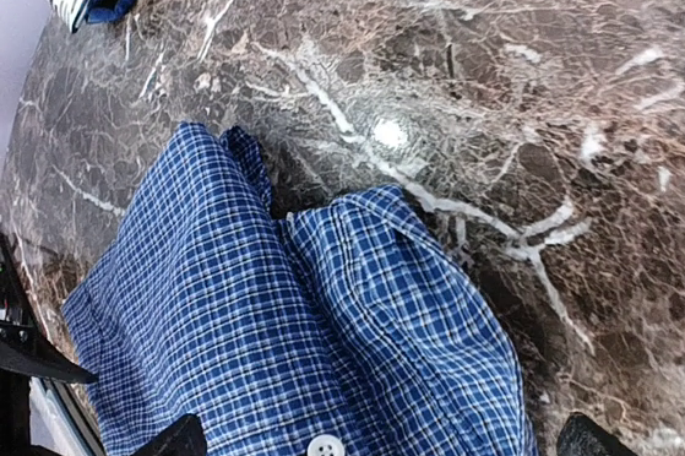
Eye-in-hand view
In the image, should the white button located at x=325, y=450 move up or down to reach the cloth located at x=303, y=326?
up
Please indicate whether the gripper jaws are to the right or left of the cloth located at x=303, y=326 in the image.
right
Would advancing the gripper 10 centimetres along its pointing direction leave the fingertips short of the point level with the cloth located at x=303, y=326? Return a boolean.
false
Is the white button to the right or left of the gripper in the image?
left
